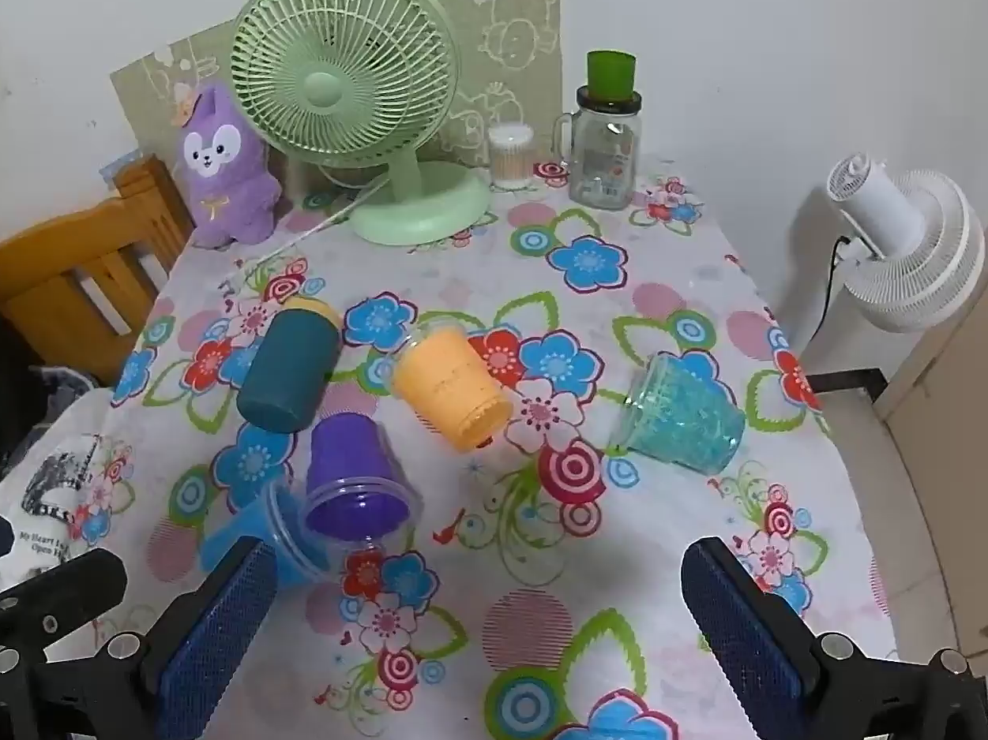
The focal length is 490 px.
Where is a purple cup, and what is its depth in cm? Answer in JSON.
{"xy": [357, 513], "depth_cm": 32.5}
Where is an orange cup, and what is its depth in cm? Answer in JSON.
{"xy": [441, 374], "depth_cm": 33.6}
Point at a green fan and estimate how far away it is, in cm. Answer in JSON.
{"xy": [344, 68], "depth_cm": 31.5}
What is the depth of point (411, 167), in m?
0.51
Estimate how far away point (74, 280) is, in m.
0.65
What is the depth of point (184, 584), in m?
0.32
